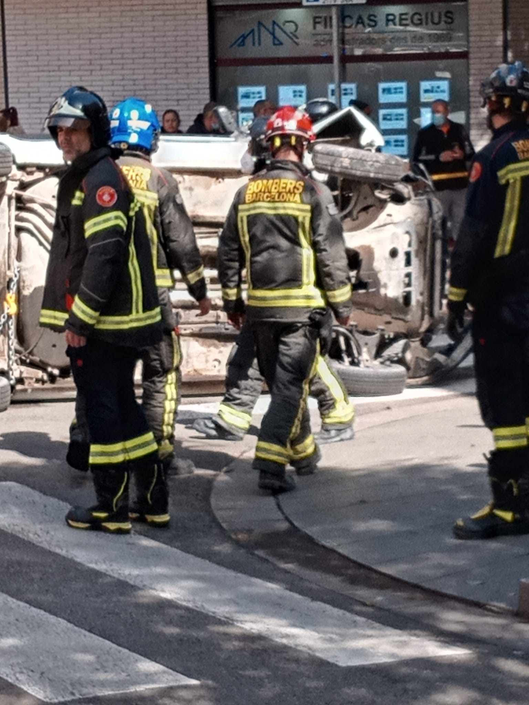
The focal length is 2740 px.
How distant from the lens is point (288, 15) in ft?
118

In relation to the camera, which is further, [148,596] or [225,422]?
[225,422]

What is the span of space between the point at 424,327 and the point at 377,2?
679 inches

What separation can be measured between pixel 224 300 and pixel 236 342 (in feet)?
7.74

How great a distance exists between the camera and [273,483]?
13.2 metres

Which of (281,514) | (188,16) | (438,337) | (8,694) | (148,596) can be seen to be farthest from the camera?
(188,16)

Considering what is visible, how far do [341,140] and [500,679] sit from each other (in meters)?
10.7

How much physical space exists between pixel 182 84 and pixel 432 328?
55.5ft

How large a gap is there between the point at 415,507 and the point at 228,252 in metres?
1.90

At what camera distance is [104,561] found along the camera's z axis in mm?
11070

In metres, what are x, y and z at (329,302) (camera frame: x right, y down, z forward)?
(0.32, -0.25, 13.61)

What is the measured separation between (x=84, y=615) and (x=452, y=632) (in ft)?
4.29

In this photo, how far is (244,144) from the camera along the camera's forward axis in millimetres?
17995

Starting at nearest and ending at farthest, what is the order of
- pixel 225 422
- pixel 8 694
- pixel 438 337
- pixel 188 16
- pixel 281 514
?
1. pixel 8 694
2. pixel 281 514
3. pixel 225 422
4. pixel 438 337
5. pixel 188 16

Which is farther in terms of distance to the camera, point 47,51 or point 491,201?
point 47,51

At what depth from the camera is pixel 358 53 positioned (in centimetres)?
3582

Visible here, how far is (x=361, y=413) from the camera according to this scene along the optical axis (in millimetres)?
17052

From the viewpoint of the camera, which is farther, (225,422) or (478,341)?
(225,422)

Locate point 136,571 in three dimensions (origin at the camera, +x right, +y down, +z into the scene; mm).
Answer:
(-505, 868, 10848)

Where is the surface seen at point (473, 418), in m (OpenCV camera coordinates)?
(1.25, 0.39, 16.43)

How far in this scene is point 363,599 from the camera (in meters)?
10.4

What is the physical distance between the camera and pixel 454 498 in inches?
505

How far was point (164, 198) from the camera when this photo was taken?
1352cm
